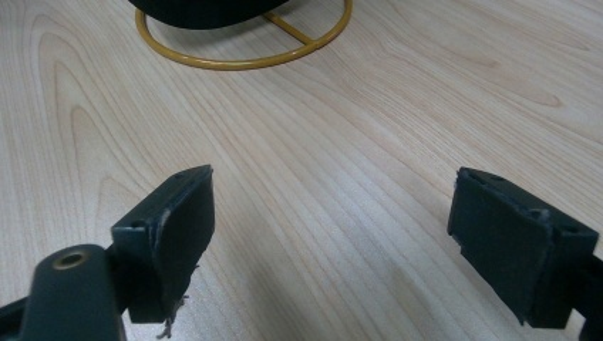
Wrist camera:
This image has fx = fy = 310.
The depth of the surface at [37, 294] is 2.0 inches.
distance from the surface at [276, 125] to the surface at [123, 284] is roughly 4.5 inches
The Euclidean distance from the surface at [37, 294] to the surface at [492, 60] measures 9.4 inches.
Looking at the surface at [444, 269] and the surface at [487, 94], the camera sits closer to the surface at [444, 269].
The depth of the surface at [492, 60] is 7.7 inches.
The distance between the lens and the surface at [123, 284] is 2.5 inches.
